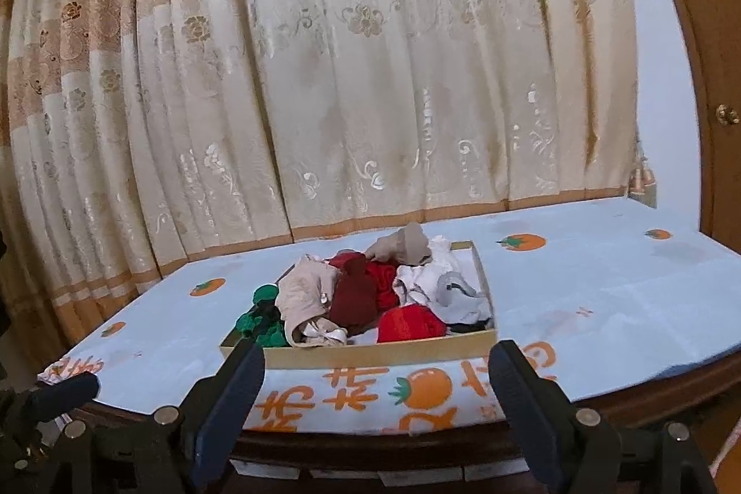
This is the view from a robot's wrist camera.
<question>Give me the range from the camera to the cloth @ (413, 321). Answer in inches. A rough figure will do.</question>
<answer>Maybe 14 inches.</answer>
